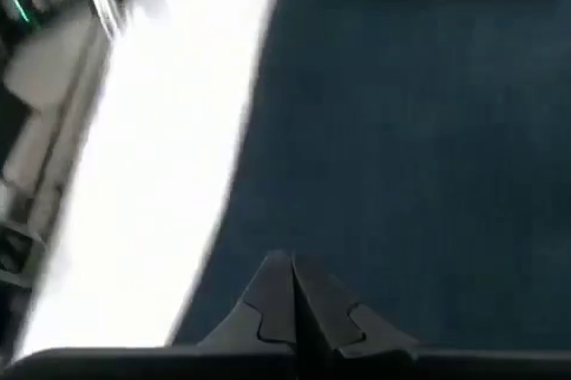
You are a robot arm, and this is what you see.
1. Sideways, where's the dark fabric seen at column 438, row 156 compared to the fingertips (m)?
right 0.093 metres
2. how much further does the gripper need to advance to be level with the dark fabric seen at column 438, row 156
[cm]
11.0 centimetres
